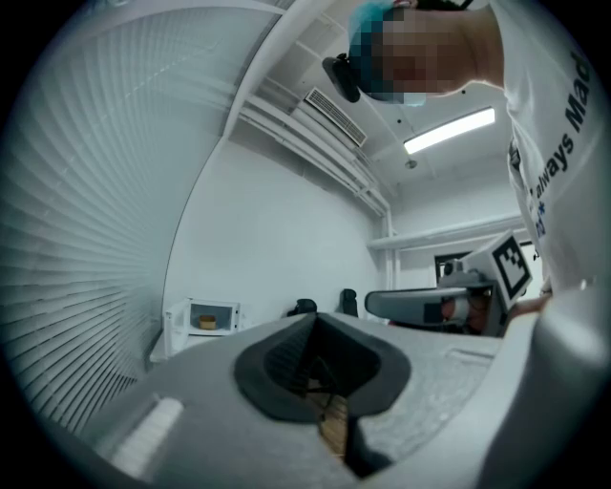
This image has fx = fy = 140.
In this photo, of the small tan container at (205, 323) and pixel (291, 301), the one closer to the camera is the small tan container at (205, 323).
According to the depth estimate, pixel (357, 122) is 172 centimeters from the camera.
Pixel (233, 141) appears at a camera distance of 145 centimeters.
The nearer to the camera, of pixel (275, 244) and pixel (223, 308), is pixel (223, 308).
